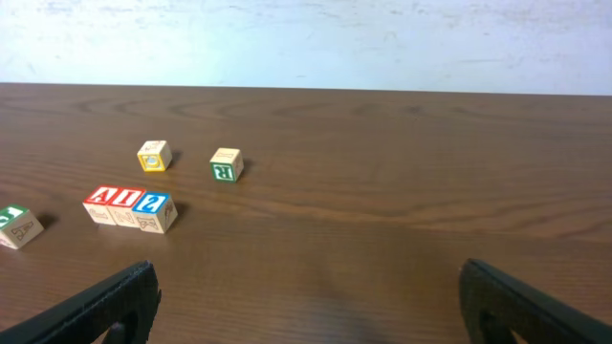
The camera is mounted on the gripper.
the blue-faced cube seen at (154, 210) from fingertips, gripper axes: 15.1 cm left, 9.5 cm down, 19.3 cm forward
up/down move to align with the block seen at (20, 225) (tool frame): 11.0 cm down
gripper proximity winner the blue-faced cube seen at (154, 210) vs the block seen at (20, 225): the blue-faced cube
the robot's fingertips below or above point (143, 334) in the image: above
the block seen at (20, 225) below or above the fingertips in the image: above
